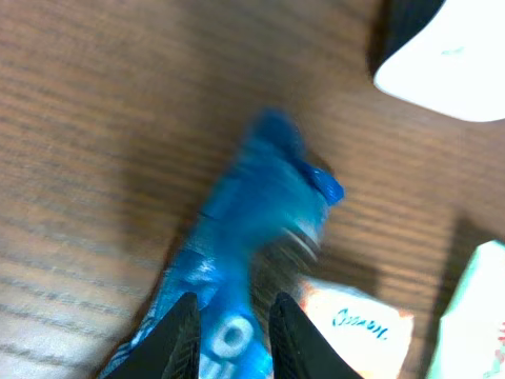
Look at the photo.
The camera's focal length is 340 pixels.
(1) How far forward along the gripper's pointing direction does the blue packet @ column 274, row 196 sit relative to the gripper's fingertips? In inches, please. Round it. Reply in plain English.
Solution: Along where the gripper points, the separation between its tips and the blue packet @ column 274, row 196 is 2 in.
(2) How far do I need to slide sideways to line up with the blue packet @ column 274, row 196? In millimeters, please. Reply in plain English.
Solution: Measured left/right from the fingertips, the blue packet @ column 274, row 196 sits 17 mm right.
